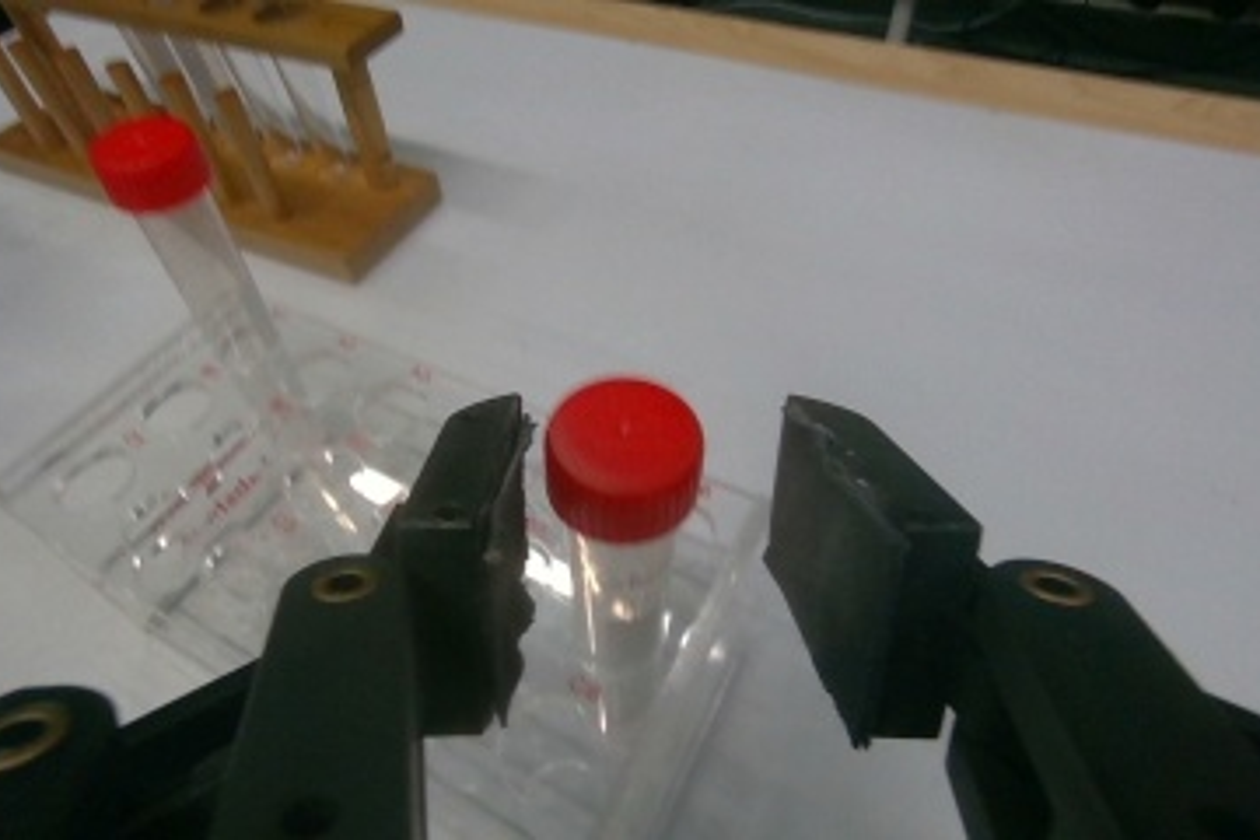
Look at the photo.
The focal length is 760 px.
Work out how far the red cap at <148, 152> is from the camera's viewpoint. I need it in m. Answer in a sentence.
From where the picture was taken, the red cap at <148, 152> is about 0.150 meters away.
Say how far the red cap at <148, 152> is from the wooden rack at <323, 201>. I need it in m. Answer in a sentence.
As the crow flies, the red cap at <148, 152> to the wooden rack at <323, 201> is 0.189 meters.
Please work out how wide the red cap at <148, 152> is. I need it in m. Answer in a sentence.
The real-world width of the red cap at <148, 152> is close to 0.020 meters.
